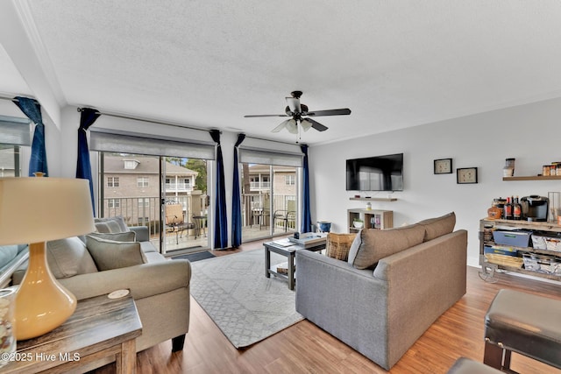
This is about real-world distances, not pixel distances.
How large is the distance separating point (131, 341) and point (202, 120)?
3.55m

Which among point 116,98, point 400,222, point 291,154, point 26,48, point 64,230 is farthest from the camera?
point 291,154

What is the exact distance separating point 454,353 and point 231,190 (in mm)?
4042

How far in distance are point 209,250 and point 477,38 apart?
15.2ft

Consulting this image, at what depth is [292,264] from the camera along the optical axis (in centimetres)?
283

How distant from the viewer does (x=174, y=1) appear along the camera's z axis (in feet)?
4.89

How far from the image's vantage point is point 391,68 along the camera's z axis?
2318mm

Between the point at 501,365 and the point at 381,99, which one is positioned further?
the point at 381,99

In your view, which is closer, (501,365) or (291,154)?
(501,365)

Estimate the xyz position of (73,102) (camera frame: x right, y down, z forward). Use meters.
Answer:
(-2.76, -1.13, 3.22)

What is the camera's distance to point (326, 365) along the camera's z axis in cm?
165

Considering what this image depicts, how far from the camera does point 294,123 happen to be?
2.92 meters

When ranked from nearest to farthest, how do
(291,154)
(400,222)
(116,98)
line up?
(116,98), (400,222), (291,154)

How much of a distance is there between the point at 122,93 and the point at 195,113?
99 centimetres

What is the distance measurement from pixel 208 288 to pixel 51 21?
2.76 m

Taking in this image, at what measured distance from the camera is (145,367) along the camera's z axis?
1661mm

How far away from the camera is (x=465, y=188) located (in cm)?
371

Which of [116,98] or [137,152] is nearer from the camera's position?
[116,98]

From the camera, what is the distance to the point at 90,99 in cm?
312

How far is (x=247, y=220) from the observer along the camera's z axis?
6.05 metres

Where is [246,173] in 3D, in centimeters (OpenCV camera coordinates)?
(-78, -31, 561)

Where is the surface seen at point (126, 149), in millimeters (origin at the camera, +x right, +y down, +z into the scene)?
(-2381, -583, 3744)

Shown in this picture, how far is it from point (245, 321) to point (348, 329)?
0.92 metres
